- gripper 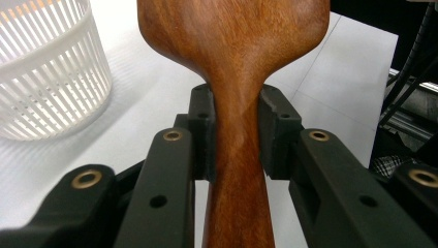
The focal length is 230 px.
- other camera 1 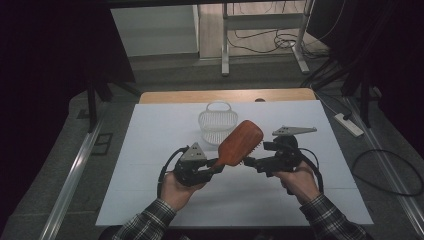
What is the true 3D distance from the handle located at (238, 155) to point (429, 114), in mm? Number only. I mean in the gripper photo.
1669
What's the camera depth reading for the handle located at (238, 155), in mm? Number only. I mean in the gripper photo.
84
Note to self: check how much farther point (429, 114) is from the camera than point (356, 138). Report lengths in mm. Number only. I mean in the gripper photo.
993
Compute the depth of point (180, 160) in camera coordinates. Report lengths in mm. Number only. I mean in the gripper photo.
63
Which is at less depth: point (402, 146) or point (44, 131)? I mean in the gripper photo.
point (44, 131)
